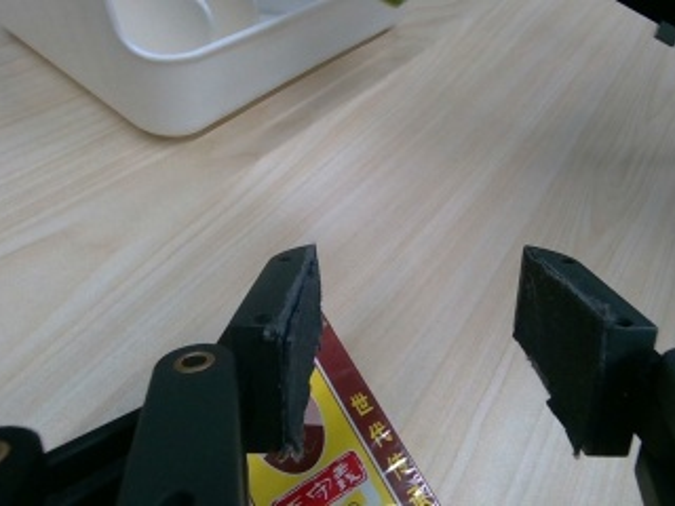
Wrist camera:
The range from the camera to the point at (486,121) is 0.29m.
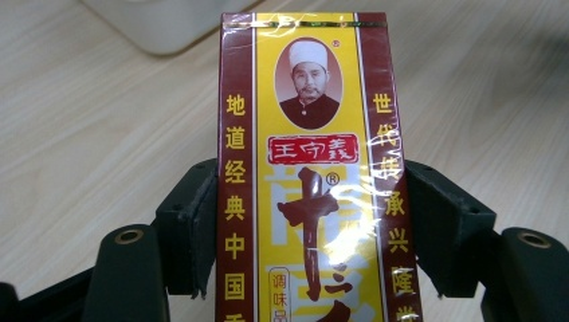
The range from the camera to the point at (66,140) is 0.18m.
